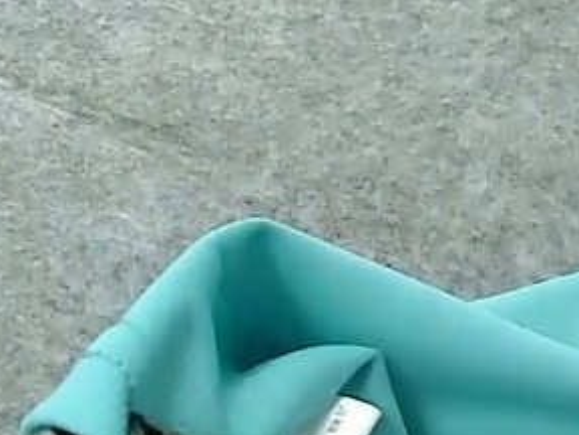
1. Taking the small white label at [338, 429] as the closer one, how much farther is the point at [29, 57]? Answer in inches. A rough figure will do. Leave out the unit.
4
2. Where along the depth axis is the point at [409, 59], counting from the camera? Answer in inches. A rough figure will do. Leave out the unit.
11
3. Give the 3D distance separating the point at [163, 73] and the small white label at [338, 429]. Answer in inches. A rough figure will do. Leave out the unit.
5
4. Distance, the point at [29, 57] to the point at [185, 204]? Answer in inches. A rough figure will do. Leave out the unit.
3
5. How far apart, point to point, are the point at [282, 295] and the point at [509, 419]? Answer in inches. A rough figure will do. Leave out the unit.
2
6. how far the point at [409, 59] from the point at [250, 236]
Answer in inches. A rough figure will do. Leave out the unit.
5
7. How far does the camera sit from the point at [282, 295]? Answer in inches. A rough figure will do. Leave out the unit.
7
